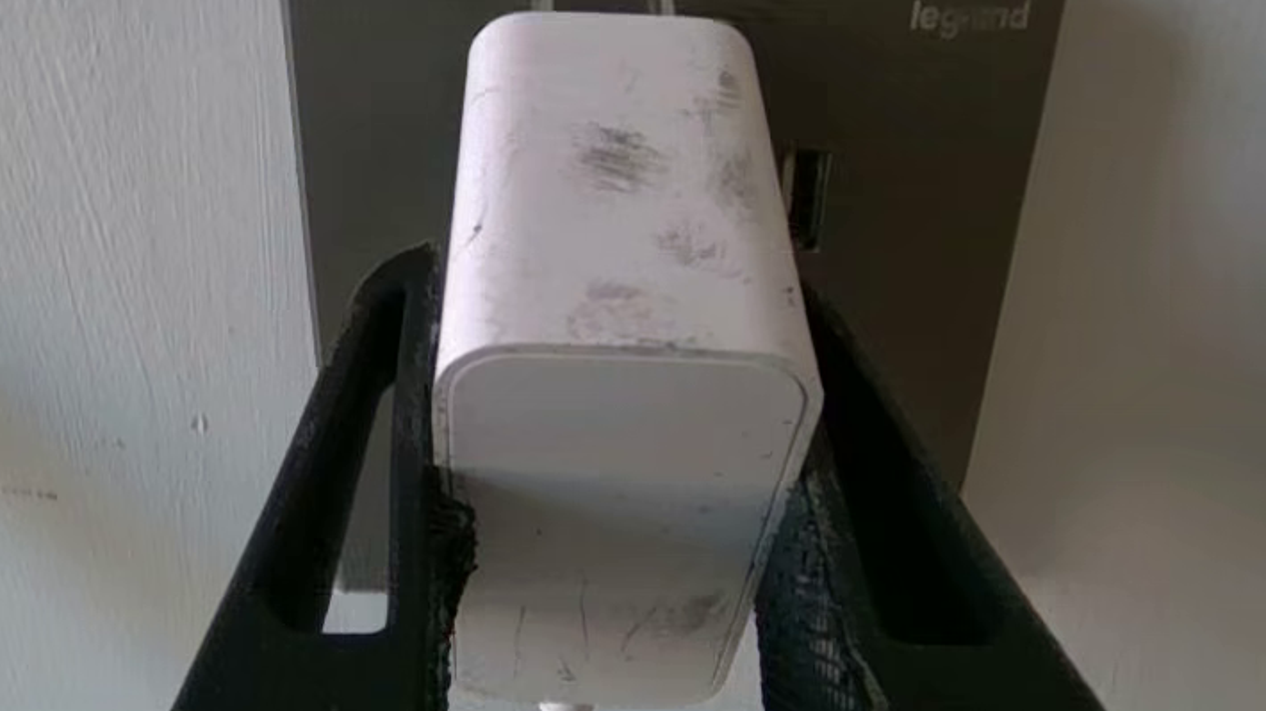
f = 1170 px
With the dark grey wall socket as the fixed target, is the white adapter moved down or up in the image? up
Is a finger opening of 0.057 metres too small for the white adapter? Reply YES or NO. NO.
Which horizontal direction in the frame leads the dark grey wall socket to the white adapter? left
